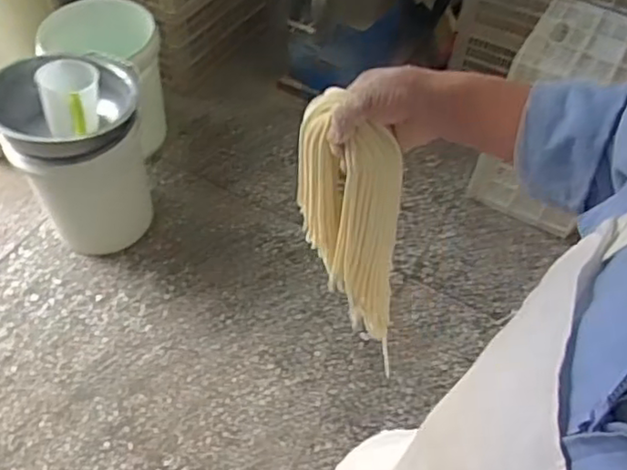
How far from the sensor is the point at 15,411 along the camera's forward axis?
1.44m

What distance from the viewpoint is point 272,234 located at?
5.841ft

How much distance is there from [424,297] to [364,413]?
0.37 metres

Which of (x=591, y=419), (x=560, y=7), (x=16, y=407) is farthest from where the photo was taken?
(x=560, y=7)

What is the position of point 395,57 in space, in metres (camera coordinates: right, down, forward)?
(0.287, -0.619, 2.252)

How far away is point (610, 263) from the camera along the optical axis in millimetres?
290

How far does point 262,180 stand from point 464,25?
746 millimetres

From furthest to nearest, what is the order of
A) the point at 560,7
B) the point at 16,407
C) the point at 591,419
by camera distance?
the point at 560,7
the point at 16,407
the point at 591,419

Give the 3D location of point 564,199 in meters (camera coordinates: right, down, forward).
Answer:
(0.204, -0.029, 0.530)

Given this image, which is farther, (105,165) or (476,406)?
(105,165)

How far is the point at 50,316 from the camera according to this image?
158.5cm

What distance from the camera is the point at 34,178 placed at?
143.1cm

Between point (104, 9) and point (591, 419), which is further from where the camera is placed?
point (104, 9)

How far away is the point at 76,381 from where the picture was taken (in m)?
1.49

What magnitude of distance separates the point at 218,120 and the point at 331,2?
54.7 centimetres

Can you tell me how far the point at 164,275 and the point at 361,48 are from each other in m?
0.96

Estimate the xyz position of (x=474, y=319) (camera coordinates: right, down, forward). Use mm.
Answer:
(407, 214, 1642)

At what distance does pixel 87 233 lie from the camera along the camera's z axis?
163.1 centimetres

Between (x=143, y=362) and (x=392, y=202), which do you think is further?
(x=143, y=362)

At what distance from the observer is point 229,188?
189.8 centimetres

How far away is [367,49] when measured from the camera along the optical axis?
2073mm

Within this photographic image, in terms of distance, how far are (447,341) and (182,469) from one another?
698mm

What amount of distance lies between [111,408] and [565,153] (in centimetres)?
123.4
